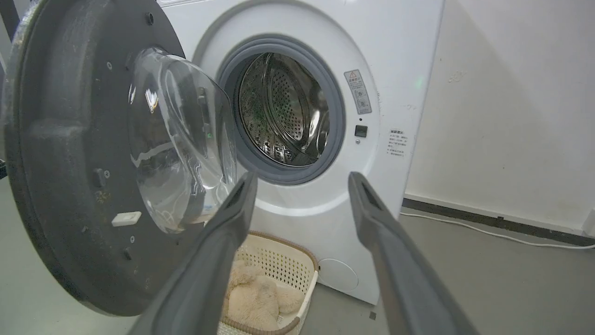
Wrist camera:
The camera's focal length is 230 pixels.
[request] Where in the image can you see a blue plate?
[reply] no blue plate in this image
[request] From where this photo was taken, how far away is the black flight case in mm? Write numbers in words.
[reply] not in frame
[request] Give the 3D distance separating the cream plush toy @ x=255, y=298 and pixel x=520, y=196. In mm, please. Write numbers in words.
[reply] nine hundred fifty-five millimetres
